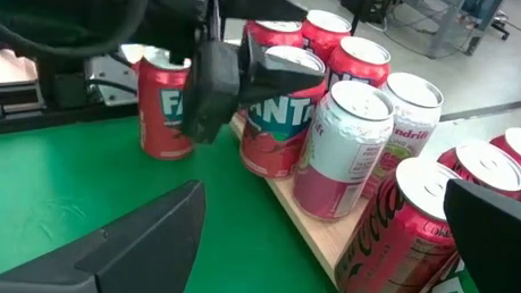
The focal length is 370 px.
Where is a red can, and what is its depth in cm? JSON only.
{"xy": [162, 75], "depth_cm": 35.3}
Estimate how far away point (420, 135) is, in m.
0.335
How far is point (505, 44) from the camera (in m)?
3.895
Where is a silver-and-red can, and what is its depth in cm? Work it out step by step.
Position in the image: (400, 247)
Endpoints: (364, 210), (440, 268)
Size in pixels = sqrt((440 - 364)^2 + (268 - 210)^2) = 96 px
Real size ≈ 6.0 cm
Distance from the camera = focal length * real size / size in pixels = 370 * 6.0 / 96 = 23.1 cm
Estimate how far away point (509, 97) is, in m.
2.863
